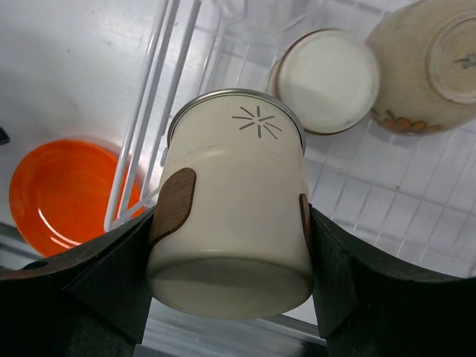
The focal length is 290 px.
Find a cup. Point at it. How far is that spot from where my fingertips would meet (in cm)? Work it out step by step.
Where the fingertips would meet: pixel (233, 213), depth: about 14.9 cm
Cup: pixel (230, 256), depth: about 9.2 cm
Forward = object depth - fingertip depth = 9.2 - 14.9 = -5.7 cm
Right of the fingertips: about 0.1 cm
Down from the fingertips: about 0.7 cm
Total distance = sqrt(forward^2 + right^2 + down^2) = sqrt((-5.7)^2 + 0.1^2 + 0.7^2) = 5.7 cm
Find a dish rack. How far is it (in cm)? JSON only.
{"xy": [400, 193], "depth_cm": 33.4}
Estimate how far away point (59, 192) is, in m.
0.335
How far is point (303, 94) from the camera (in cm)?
19.1
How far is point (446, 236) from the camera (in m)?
0.344
